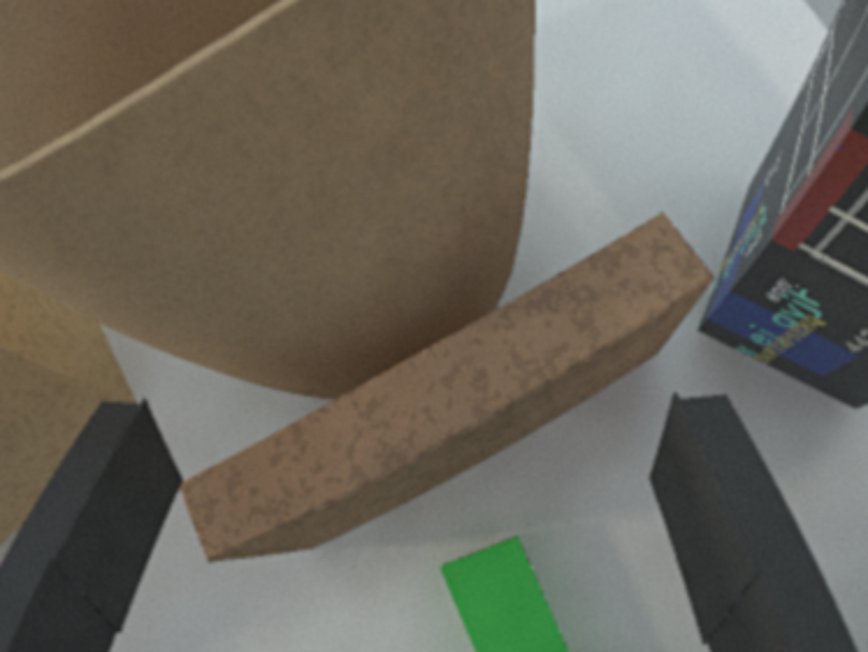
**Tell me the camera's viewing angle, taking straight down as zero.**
21°.

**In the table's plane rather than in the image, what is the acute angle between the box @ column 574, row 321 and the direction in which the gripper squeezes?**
27°.

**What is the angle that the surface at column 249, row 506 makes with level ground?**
0°.

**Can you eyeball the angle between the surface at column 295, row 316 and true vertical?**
2°.

